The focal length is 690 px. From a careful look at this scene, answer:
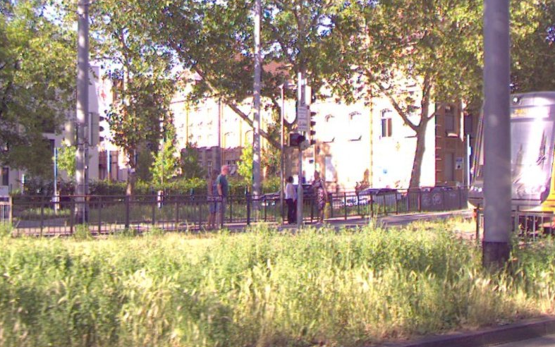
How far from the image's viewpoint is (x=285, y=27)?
37.8 metres

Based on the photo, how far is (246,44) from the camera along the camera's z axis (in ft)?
129

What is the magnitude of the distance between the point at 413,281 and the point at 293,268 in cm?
165

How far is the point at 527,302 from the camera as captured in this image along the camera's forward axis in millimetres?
7434

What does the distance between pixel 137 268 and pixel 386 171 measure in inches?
2473

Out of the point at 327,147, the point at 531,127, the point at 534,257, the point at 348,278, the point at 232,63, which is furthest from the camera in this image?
the point at 327,147

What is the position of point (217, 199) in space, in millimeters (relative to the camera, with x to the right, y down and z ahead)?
(-1609, 646, 18257)

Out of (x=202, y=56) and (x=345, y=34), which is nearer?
(x=202, y=56)

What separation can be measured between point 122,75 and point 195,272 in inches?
988

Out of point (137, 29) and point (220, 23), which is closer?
point (137, 29)

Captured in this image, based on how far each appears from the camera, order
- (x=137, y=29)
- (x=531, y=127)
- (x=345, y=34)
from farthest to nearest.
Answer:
1. (x=345, y=34)
2. (x=137, y=29)
3. (x=531, y=127)

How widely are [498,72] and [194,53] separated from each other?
30144 millimetres

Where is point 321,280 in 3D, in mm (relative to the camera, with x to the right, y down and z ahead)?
(374, 908, 6273)

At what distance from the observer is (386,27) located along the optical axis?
47.1 metres

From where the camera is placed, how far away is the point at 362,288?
6.79m

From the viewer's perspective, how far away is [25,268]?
5703 millimetres

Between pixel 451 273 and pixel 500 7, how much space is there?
3745 mm

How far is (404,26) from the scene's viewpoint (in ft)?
157

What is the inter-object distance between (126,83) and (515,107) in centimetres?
1698

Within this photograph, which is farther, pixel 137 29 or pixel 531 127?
pixel 137 29

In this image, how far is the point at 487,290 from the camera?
7568mm

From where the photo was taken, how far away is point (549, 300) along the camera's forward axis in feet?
25.2

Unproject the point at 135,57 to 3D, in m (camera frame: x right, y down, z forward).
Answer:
(-6.06, -4.75, 29.07)
